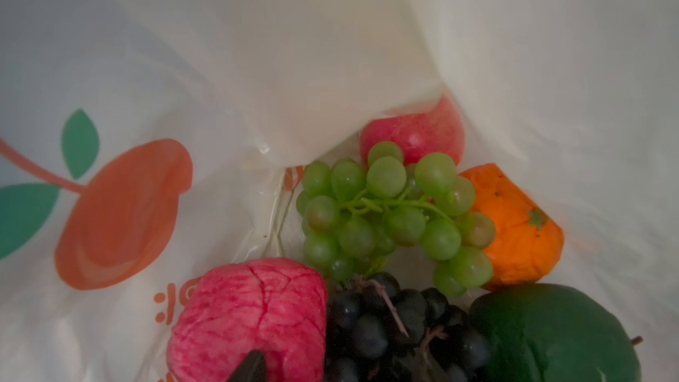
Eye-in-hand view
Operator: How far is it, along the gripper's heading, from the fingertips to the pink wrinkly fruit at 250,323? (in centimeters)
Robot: Approximately 0.8 centimeters.
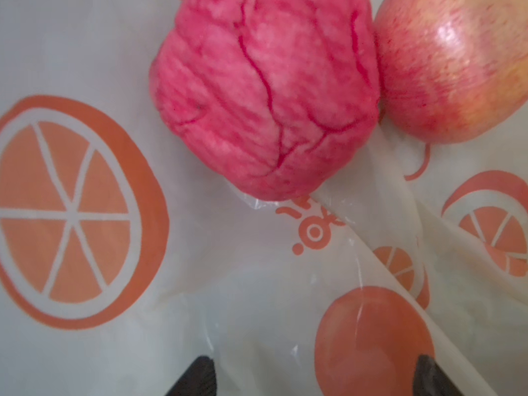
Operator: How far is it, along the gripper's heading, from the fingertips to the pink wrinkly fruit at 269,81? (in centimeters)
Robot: Approximately 3.2 centimeters.
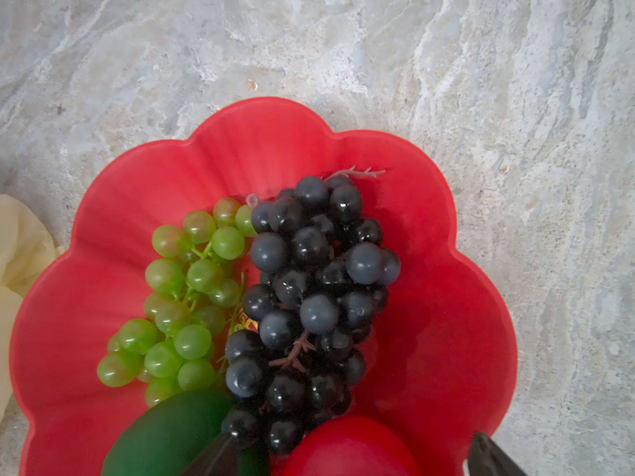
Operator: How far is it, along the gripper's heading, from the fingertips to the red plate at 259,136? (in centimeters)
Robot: Approximately 13.2 centimeters.
